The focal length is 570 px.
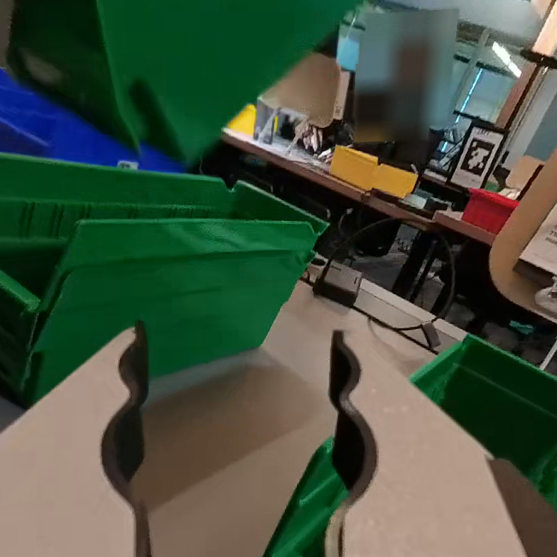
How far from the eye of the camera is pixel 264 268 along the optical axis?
47.5 centimetres

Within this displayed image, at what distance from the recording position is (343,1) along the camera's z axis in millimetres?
256

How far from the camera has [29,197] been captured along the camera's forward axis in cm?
37.4

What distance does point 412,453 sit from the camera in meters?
0.09

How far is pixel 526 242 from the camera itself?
581 mm

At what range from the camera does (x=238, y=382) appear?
0.47 m

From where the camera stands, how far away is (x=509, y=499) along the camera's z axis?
8.1 cm
